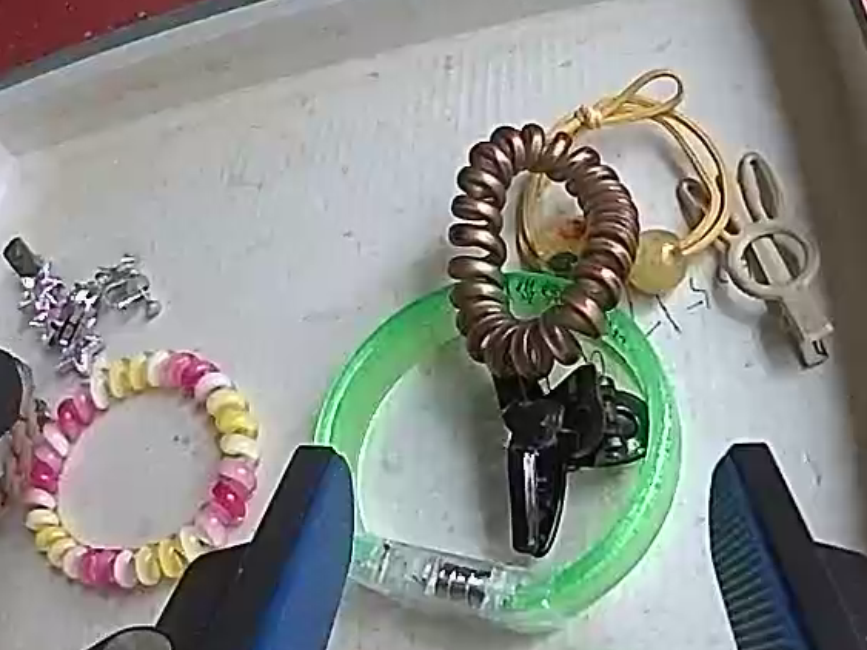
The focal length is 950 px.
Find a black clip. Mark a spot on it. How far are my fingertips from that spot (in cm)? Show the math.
Where the fingertips would meet: at (534, 496), depth ≈ 12.9 cm
Black clip: at (581, 422), depth ≈ 17.4 cm
Ahead = object depth - fingertip depth = 17.4 - 12.9 = 4.5 cm
Right of the fingertips ≈ 0.9 cm
Down from the fingertips ≈ -0.1 cm
Total distance = √(ahead² + right² + down²) = √(4.5² + 0.9² + (-0.1)²) = 4.6 cm
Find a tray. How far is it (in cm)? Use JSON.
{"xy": [273, 145], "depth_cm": 26.9}
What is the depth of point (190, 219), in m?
0.26
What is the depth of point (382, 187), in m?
0.24
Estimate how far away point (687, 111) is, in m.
0.23
